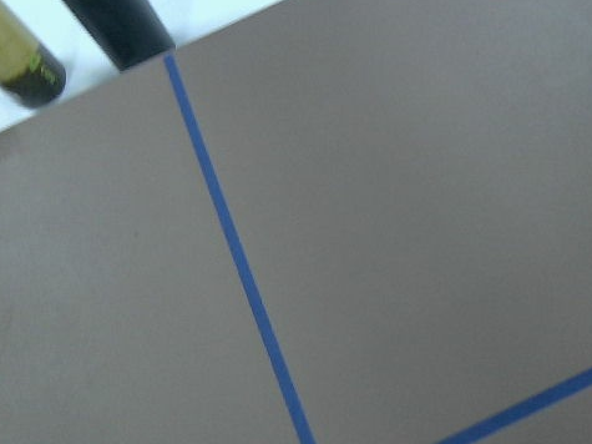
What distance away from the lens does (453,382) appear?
399 mm

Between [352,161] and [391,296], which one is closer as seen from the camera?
[391,296]

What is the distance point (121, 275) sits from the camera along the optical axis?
47.4cm

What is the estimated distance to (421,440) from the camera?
39.1 cm

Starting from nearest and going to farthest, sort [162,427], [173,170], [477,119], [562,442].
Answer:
[562,442]
[162,427]
[477,119]
[173,170]

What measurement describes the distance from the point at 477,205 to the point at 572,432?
0.168 m

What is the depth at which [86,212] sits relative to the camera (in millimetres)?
498

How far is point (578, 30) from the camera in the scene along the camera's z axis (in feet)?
1.526

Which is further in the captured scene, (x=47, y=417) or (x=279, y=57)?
(x=279, y=57)

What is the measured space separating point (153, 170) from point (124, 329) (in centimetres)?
13.4

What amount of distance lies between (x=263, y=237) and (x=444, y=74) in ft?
0.666

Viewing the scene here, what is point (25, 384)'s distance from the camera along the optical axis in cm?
46.1

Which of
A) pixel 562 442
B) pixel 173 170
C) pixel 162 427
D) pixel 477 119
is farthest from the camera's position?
pixel 173 170

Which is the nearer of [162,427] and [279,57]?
[162,427]

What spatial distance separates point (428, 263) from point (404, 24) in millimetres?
217

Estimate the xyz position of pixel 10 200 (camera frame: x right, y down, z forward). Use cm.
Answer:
(-24.7, -1.9, 51.7)

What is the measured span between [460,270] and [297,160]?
0.518 ft

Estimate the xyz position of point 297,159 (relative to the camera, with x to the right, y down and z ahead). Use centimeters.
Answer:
(0.1, -5.2, 47.8)

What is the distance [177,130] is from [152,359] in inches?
7.61

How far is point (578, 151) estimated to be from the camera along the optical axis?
43.3cm

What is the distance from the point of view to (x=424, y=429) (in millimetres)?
393

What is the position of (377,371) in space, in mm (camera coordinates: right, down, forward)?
(58, 106, 411)

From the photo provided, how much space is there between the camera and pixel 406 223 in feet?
1.447
